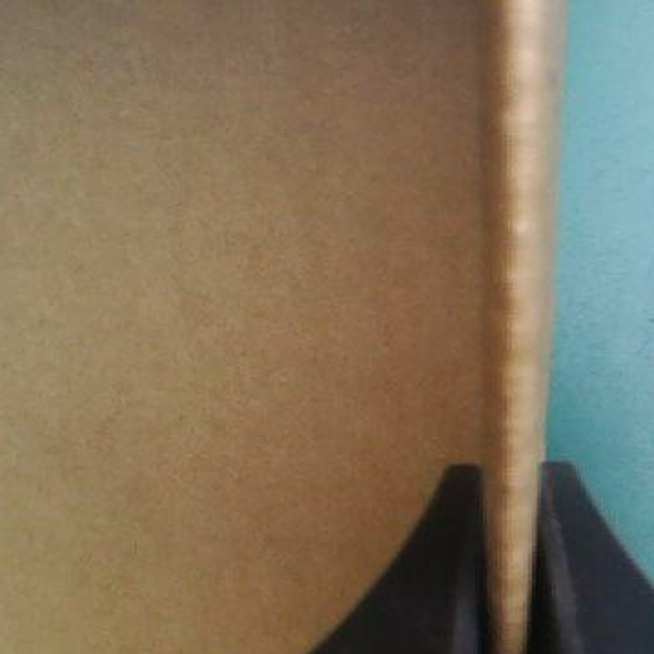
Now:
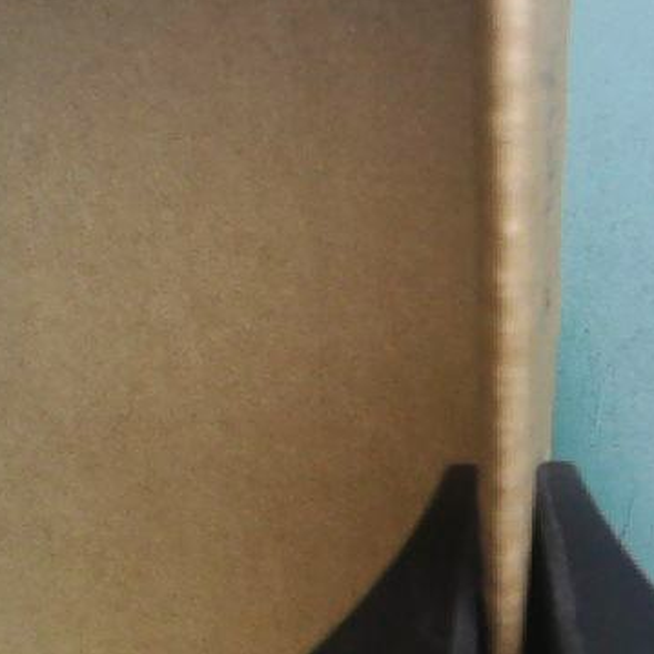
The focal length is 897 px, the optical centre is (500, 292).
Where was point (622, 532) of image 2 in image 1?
out of view
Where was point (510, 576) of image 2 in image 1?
moved
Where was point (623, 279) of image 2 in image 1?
out of view
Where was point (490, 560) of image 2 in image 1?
on the gripper
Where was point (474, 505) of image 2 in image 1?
on the gripper
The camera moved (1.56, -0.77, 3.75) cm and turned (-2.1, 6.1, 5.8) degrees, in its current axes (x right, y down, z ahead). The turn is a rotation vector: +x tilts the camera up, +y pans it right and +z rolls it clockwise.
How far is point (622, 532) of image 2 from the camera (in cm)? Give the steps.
Same point in image 1: out of view, so can't triangulate
Depth ≈ 36.5 cm
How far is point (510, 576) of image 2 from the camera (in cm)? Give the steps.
Same point in image 1: it moved, so can't triangulate
Depth ≈ 9.7 cm
